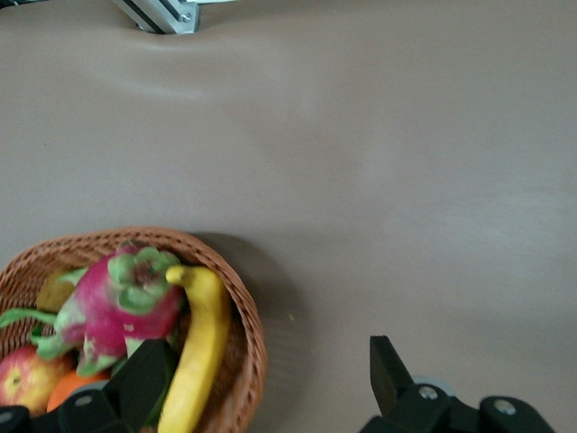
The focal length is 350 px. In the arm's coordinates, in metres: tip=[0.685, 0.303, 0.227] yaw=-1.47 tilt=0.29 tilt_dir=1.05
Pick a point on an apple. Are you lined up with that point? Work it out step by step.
Apple: at (29, 378)
Spot straight below the gripper: (326, 283)
Offset right in the picture: about -0.280 m
Offset up in the picture: about -0.085 m
Picture right, in the arm's axes = (cos(yaw), sin(yaw)) = (cos(-1.47), sin(-1.47)) = (0.101, -0.995)
Picture up, in the arm's axes = (-sin(yaw), cos(yaw)) = (0.995, 0.101)
Move = offset right * picture right + offset up * picture up = -0.280 * (0.101, -0.995) + (-0.085) * (0.995, 0.101) = (-0.113, 0.270) m
New position = tip + move = (0.685, 0.303) + (-0.113, 0.270) = (0.572, 0.573) m
Length of the move = sqrt((-0.113)^2 + 0.270^2) = 0.293 m
Lined up (within 0.02 m)? 0.293 >= 0.02, so no
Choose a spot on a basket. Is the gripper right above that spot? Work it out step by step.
Basket: at (237, 390)
Spot straight below the gripper: (326, 283)
Offset right in the picture: about -0.078 m
Offset up in the picture: about -0.095 m
Picture right, in the arm's axes = (cos(yaw), sin(yaw)) = (cos(-1.47), sin(-1.47)) = (0.101, -0.995)
Picture up, in the arm's axes = (-sin(yaw), cos(yaw)) = (0.995, 0.101)
Move = offset right * picture right + offset up * picture up = -0.078 * (0.101, -0.995) + (-0.095) * (0.995, 0.101) = (-0.102, 0.068) m
New position = tip + move = (0.685, 0.303) + (-0.102, 0.068) = (0.583, 0.371) m
Length of the move = sqrt((-0.102)^2 + 0.068^2) = 0.123 m
Lined up (within 0.02 m)? 0.123 >= 0.02, so no
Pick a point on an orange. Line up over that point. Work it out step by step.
Orange: at (70, 381)
Spot straight below the gripper: (326, 283)
Offset right in the picture: about -0.239 m
Offset up in the picture: about -0.087 m
Picture right, in the arm's axes = (cos(yaw), sin(yaw)) = (cos(-1.47), sin(-1.47)) = (0.101, -0.995)
Picture up, in the arm's axes = (-sin(yaw), cos(yaw)) = (0.995, 0.101)
Move = offset right * picture right + offset up * picture up = -0.239 * (0.101, -0.995) + (-0.087) * (0.995, 0.101) = (-0.111, 0.229) m
New position = tip + move = (0.685, 0.303) + (-0.111, 0.229) = (0.574, 0.532) m
Length of the move = sqrt((-0.111)^2 + 0.229^2) = 0.254 m
Lined up already (within 0.02 m)? 0.254 >= 0.02, so no
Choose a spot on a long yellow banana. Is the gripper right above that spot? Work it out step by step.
Long yellow banana: at (209, 298)
Spot straight below the gripper: (326, 283)
Offset right in the picture: about -0.101 m
Offset up in the picture: about -0.006 m
Picture right, in the arm's axes = (cos(yaw), sin(yaw)) = (cos(-1.47), sin(-1.47)) = (0.101, -0.995)
Picture up, in the arm's axes = (-sin(yaw), cos(yaw)) = (0.995, 0.101)
Move = offset right * picture right + offset up * picture up = -0.101 * (0.101, -0.995) + (-0.006) * (0.995, 0.101) = (-0.016, 0.100) m
New position = tip + move = (0.685, 0.303) + (-0.016, 0.100) = (0.669, 0.403) m
Length of the move = sqrt((-0.016)^2 + 0.100^2) = 0.101 m
Lined up (within 0.02 m)? 0.101 >= 0.02, so no
